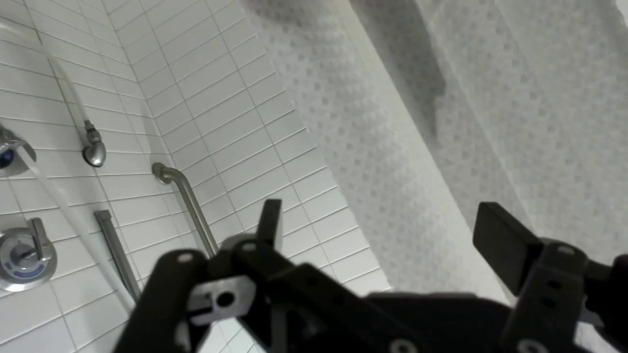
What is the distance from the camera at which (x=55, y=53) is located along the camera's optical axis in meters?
0.980

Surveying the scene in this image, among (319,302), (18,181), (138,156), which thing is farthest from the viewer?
(138,156)

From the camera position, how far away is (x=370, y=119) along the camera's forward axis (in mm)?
214

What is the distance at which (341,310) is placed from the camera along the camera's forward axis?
0.267ft

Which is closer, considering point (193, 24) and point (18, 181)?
point (18, 181)

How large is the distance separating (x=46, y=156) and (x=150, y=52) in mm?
624

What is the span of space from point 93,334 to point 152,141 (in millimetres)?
666

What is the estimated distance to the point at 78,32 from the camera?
1112 mm

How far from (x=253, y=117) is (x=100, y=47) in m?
0.542

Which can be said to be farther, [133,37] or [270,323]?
[133,37]

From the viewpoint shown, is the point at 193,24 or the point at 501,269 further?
the point at 193,24

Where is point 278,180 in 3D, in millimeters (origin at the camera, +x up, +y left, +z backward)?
(-12, 121, -1204)

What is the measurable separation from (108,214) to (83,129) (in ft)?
0.807

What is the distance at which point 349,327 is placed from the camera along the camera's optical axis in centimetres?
7.4

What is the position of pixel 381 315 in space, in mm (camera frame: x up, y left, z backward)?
(-30, -14, -77)

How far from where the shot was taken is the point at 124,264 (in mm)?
867

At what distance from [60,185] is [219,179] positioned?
0.487 metres

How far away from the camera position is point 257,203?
47.82 inches

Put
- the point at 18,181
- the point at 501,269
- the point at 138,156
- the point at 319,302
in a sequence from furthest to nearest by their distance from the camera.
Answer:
the point at 138,156 > the point at 18,181 > the point at 501,269 > the point at 319,302

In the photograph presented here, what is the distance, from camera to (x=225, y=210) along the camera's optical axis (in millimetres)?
1229

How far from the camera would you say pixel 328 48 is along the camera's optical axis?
0.212 meters

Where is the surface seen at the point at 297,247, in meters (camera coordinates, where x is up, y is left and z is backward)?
(-0.233, 0.058, -1.193)

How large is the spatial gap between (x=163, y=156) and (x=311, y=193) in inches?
20.61
